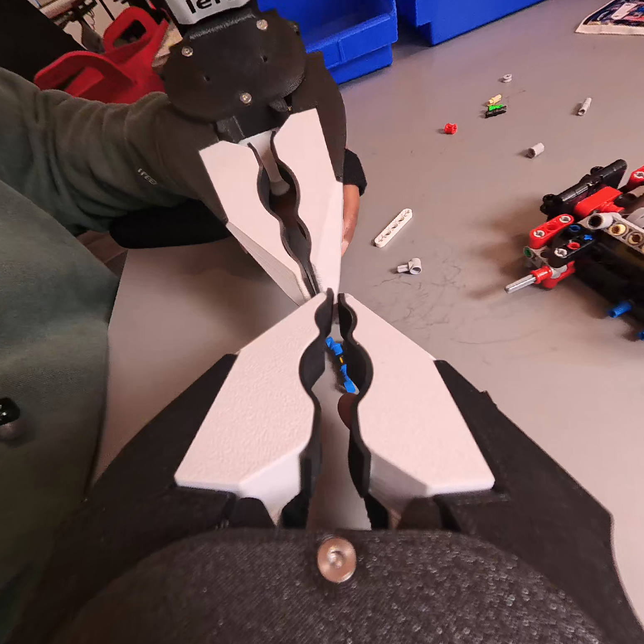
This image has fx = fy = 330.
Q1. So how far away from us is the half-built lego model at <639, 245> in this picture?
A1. About 0.144 metres.

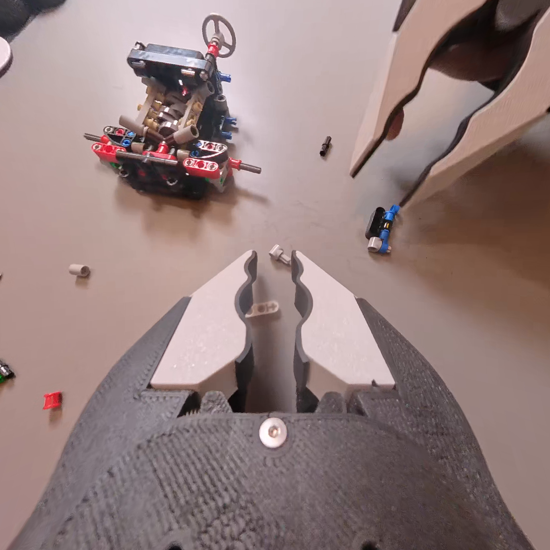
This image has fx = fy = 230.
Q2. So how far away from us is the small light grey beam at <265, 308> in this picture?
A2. About 0.154 metres.

